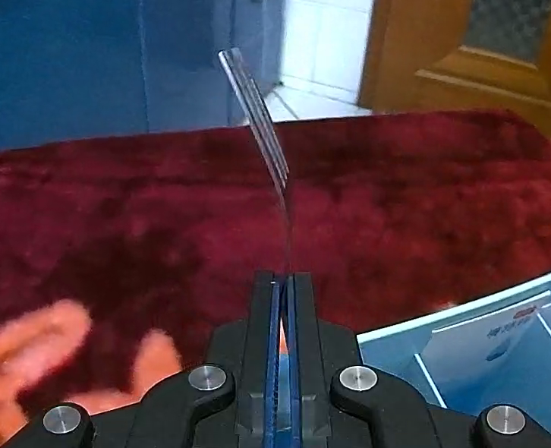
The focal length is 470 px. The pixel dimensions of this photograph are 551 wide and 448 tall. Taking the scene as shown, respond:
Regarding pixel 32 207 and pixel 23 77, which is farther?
pixel 23 77

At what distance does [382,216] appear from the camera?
13.12 inches

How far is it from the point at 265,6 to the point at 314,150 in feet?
3.557

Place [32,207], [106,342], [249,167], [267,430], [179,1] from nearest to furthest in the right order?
[267,430] < [106,342] < [32,207] < [249,167] < [179,1]

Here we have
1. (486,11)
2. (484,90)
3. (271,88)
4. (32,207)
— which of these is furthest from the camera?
(271,88)

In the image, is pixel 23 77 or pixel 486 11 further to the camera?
pixel 486 11

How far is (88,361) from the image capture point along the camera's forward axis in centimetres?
23.6

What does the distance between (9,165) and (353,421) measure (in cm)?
36.3

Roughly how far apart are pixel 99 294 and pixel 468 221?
26.4 cm

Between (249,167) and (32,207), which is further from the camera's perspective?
(249,167)

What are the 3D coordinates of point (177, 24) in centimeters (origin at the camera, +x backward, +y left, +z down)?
(-90.6, 21.0, -41.3)

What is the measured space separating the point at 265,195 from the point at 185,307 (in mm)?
110

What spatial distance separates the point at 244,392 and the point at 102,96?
79.9 cm

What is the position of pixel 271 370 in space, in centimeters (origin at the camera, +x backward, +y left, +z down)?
(-8.8, 0.1, 2.8)

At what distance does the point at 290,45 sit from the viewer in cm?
155.0

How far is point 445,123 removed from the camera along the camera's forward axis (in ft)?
1.420

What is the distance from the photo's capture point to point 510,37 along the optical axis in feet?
3.936

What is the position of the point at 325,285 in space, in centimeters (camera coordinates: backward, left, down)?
(-28.8, -3.1, 3.8)

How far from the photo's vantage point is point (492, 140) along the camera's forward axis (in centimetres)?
41.8

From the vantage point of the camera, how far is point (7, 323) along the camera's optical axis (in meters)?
0.243

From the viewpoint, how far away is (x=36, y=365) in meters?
0.228

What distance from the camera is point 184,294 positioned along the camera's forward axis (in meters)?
0.274

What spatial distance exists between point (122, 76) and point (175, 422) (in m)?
0.840
